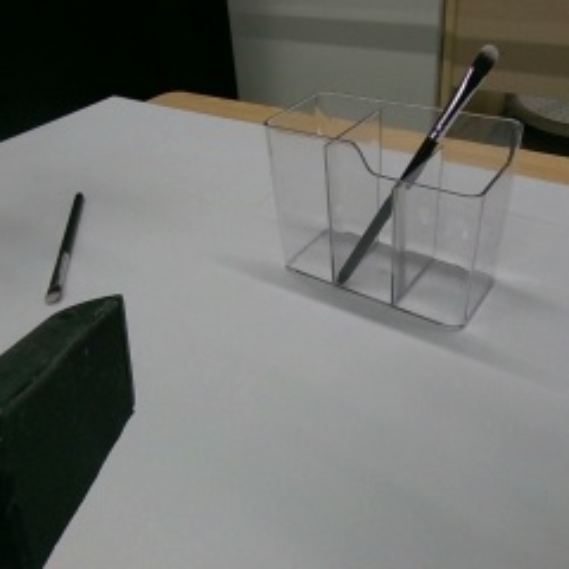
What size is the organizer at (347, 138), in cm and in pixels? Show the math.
True span ≈ 13.0 cm
Opposite edges: (274, 188), (501, 226)
Span in the image = sqrt((501 - 274)^2 + (226 - 188)^2) = 230 px
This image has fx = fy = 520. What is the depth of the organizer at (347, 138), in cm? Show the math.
Depth = focal length * true span / span in the image = 520 * 13.0 / 230 = 29.4 cm
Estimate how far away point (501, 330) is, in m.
0.28
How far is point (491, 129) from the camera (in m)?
0.27
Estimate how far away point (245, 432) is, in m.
0.25
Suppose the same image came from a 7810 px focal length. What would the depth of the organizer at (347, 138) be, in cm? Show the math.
Depth = focal length * true span / span in the image = 7810 * 13.0 / 230 = 441.4 cm
